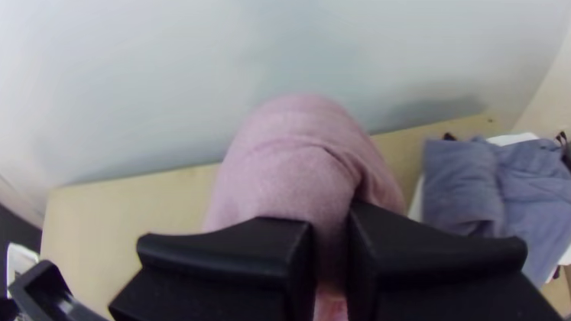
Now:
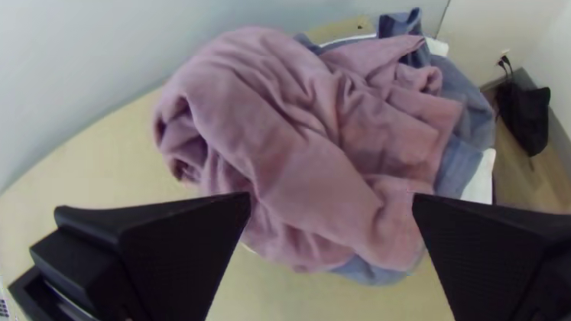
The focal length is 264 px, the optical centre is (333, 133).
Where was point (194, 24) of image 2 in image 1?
[367, 94]
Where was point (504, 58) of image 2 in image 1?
[562, 133]
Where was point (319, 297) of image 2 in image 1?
hidden
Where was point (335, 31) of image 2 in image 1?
[474, 122]
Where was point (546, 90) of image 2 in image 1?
out of view
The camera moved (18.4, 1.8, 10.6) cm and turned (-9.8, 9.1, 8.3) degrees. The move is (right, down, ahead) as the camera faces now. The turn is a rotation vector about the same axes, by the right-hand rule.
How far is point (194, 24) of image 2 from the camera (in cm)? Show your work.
In image 1: (367, 94)
Lens distortion: too large to triangulate
Depth by eye ≈ 33.6 cm
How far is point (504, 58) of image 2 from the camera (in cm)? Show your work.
In image 1: (562, 133)
Lens distortion: too large to triangulate
Depth by eye ≈ 100.4 cm
